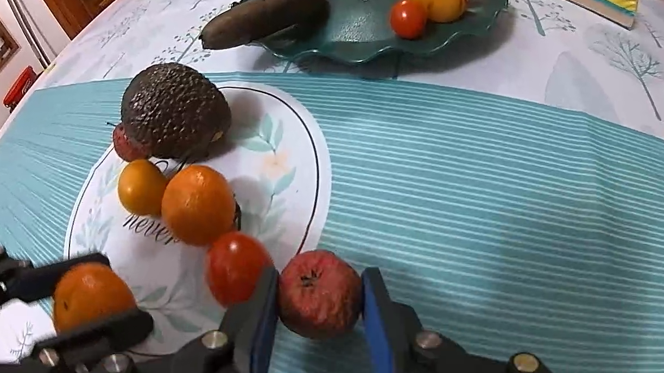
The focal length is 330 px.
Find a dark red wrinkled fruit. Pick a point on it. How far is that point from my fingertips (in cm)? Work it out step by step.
Where the fingertips would meet: pixel (322, 281), depth ~ 12.9 cm
Dark red wrinkled fruit: pixel (320, 293), depth ~ 10.4 cm
Forward = object depth - fingertip depth = 10.4 - 12.9 = -2.5 cm
Right of the fingertips ~ -0.1 cm
Down from the fingertips ~ -0.3 cm
Total distance = sqrt(forward**2 + right**2 + down**2) = sqrt((-2.5)**2 + (-0.1)**2 + (-0.3)**2) = 2.5 cm
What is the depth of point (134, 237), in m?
0.182
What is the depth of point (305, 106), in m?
0.206
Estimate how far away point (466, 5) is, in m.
0.205
